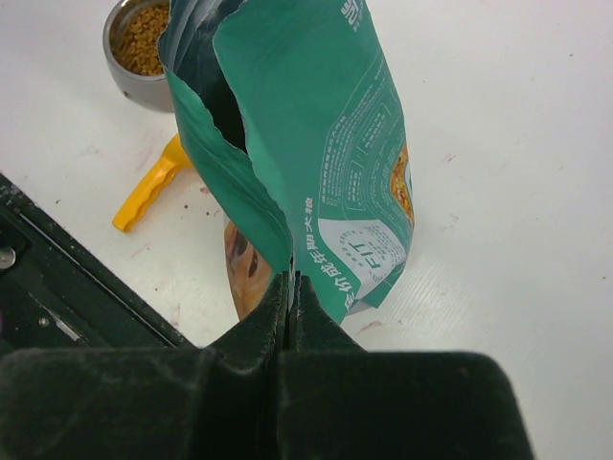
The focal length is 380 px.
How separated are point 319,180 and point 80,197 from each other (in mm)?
438

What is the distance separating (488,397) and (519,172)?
0.52 meters

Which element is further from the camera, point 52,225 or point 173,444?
point 52,225

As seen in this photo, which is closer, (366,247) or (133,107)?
(366,247)

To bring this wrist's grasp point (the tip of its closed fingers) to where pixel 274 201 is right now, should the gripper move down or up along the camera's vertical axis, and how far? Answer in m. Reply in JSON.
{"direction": "up", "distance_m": 0.031}

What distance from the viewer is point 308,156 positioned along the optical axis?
0.19 m

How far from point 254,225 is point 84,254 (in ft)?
1.44

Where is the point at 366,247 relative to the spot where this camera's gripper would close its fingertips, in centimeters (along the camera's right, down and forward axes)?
(4.0, -1.0, 7.5)

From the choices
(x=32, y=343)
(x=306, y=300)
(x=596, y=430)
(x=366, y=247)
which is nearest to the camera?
(x=306, y=300)

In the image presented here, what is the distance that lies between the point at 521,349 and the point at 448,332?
8.7 cm

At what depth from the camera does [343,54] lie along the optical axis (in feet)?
0.63

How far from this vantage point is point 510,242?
46.2cm

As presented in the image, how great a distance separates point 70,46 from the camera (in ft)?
1.76

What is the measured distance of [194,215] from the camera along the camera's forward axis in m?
0.49

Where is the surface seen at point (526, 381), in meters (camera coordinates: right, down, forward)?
(0.255, 0.176, 0.437)

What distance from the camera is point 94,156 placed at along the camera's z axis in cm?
50.8

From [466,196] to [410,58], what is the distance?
202mm

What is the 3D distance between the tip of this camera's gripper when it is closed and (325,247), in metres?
0.04

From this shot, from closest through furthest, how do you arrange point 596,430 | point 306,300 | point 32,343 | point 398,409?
point 398,409, point 306,300, point 596,430, point 32,343

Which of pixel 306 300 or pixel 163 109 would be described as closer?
pixel 306 300

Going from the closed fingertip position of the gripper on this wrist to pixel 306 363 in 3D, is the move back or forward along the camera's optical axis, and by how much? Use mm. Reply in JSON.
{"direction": "back", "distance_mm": 116}

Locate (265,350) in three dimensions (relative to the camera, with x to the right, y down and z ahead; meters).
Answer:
(-0.009, 0.025, 0.078)

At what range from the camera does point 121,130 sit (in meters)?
0.51

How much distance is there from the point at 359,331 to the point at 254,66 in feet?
1.20

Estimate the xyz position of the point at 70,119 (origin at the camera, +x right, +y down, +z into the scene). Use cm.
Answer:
(-33.3, -15.7, 51.8)

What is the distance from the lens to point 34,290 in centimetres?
48.3

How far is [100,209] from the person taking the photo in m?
0.50
